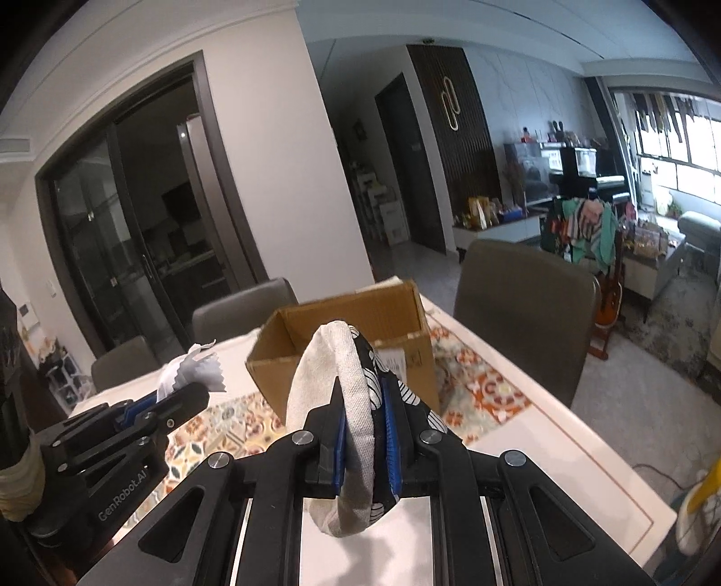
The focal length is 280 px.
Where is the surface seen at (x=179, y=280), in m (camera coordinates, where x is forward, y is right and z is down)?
(2.961, -2.354, -0.391)

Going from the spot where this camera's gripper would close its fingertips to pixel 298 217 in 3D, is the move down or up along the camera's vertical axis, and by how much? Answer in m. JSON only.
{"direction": "up", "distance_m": 0.543}

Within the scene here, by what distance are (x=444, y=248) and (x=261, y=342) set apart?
281.9 cm

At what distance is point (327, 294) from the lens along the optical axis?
1639 mm

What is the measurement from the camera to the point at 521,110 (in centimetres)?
213.4

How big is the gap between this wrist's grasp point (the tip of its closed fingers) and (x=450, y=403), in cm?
28.9

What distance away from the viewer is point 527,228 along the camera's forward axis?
225.7cm

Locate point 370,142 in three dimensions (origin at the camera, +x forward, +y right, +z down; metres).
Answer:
(3.477, 0.087, -2.425)

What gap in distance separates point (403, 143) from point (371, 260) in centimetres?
151.3

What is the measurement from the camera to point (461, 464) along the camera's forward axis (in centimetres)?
6.3

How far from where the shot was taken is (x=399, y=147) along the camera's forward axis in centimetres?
297.0

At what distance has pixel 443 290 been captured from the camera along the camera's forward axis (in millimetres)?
2255

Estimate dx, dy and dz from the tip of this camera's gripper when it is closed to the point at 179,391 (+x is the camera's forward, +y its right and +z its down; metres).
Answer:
(0.004, -0.111, 0.011)

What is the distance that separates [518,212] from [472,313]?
224.0 centimetres

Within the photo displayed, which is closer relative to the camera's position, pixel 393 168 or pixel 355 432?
pixel 355 432

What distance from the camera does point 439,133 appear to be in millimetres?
2101

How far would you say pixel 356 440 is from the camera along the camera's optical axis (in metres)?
0.09

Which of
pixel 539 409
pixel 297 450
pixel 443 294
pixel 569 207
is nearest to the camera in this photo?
pixel 297 450

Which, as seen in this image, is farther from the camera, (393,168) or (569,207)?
(393,168)

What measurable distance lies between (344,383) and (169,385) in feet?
0.40

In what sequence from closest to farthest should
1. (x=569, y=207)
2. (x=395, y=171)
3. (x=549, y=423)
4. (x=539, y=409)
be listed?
1. (x=549, y=423)
2. (x=539, y=409)
3. (x=569, y=207)
4. (x=395, y=171)

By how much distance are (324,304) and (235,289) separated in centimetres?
151.9

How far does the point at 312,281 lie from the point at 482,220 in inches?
61.62

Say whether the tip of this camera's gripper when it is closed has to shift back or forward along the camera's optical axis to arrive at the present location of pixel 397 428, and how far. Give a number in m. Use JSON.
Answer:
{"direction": "back", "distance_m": 0.047}

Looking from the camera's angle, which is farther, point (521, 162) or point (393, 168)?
point (393, 168)

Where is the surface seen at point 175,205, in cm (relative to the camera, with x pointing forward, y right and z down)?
(275.8, -240.0, -133.8)

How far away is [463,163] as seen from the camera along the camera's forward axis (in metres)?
2.26
